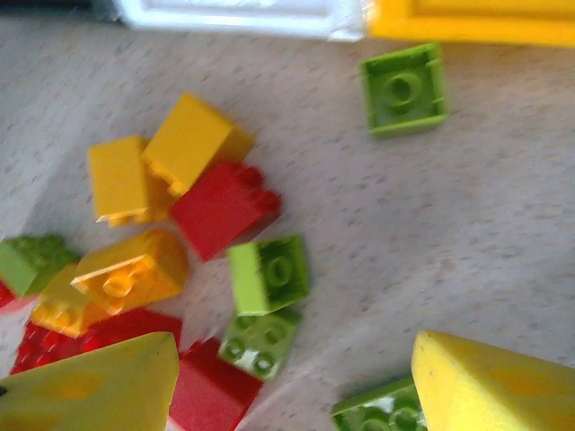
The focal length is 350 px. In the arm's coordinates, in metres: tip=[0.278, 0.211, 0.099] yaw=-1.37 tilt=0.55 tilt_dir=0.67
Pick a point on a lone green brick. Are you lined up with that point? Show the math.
Lone green brick: at (404, 88)
Where the gripper would land: (340, 292)
Offset right in the picture ≈ 0.032 m
Offset up in the picture ≈ 0.091 m
Picture right, in the arm's axes = (cos(yaw), sin(yaw)) = (cos(-1.37), sin(-1.37)) = (0.199, -0.980)
Picture up, in the arm's axes = (-sin(yaw), cos(yaw)) = (0.980, 0.199)
Move = offset right · picture right + offset up · picture up = 0.032 · (0.199, -0.980) + 0.091 · (0.980, 0.199) = (0.096, -0.013) m
Target = tip + move = (0.278, 0.211) + (0.096, -0.013) = (0.374, 0.198) m
Length of the move = √(0.096² + (-0.013)²) = 0.097 m
Lined up (within 0.02 m)? 0.097 ≥ 0.02, so no
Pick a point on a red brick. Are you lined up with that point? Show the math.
Red brick: at (224, 208)
Where the gripper would land: (340, 292)
Offset right in the picture ≈ -0.048 m
Offset up in the picture ≈ 0.041 m
Picture right, in the arm's axes = (cos(yaw), sin(yaw)) = (cos(-1.37), sin(-1.37)) = (0.199, -0.980)
Picture up, in the arm's axes = (-sin(yaw), cos(yaw)) = (0.980, 0.199)
Move = offset right · picture right + offset up · picture up = -0.048 · (0.199, -0.980) + 0.041 · (0.980, 0.199) = (0.031, 0.055) m
Target = tip + move = (0.278, 0.211) + (0.031, 0.055) = (0.309, 0.266) m
Length of the move = √(0.031² + 0.055²) = 0.063 m
Lined up (within 0.02 m)? 0.063 ≥ 0.02, so no
